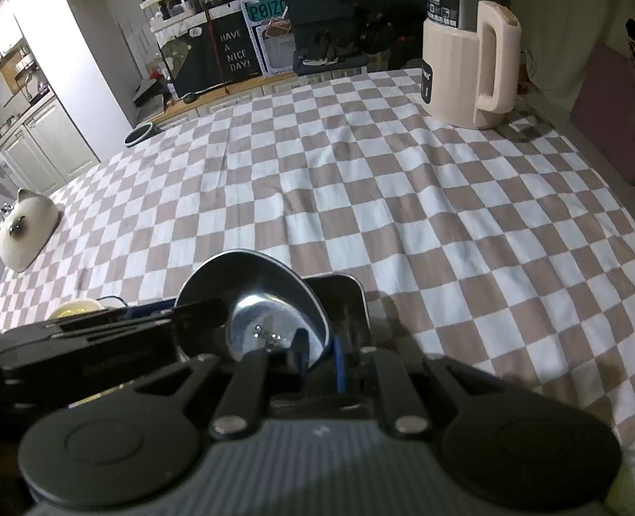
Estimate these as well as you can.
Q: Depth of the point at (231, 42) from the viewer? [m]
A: Somewhere near 1.564 m.
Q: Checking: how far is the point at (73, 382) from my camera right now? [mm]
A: 79 mm.
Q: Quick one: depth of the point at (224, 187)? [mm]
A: 400 mm from the camera.
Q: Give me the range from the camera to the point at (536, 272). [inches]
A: Somewhere near 9.9 in.
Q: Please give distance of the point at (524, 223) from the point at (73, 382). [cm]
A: approx 39.3 cm
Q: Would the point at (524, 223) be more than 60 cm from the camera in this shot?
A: no
